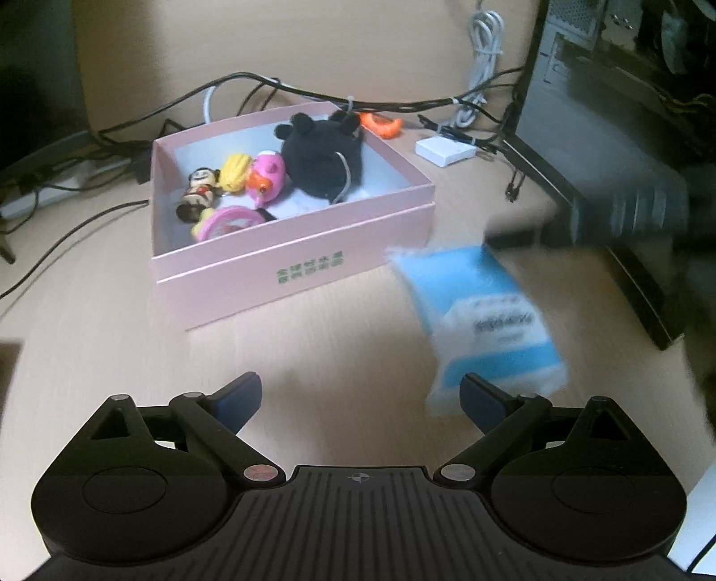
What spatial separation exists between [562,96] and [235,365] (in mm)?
436

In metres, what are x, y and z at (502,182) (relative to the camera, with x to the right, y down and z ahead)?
(0.176, -0.139, 0.369)

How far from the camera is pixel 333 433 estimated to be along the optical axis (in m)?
0.176

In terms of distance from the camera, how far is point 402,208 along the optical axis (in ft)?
0.724

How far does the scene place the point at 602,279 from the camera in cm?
27.6

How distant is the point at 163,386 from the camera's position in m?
0.181

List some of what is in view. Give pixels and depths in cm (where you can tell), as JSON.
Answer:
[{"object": "monitor", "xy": [36, 89]}, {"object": "pink clock", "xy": [228, 221], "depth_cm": 21.2}, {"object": "pink box", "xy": [313, 263], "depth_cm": 21.9}, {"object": "dark computer case", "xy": [626, 133]}, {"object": "small white box", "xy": [445, 150], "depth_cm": 36.9}, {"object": "black plush", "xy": [322, 157], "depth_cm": 26.3}]

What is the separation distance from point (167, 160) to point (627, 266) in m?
0.472

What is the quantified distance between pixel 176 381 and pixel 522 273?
0.281m

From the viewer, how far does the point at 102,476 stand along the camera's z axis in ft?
0.151

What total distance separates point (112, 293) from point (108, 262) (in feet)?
0.141

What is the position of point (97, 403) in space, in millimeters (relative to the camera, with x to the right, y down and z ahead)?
(-175, 73, 165)

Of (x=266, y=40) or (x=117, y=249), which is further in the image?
(x=266, y=40)

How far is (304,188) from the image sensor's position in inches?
11.53

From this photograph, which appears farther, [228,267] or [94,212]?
[94,212]

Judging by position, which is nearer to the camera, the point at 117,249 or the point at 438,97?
the point at 117,249

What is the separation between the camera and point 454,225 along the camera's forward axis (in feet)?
0.990

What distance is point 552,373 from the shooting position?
20.5cm
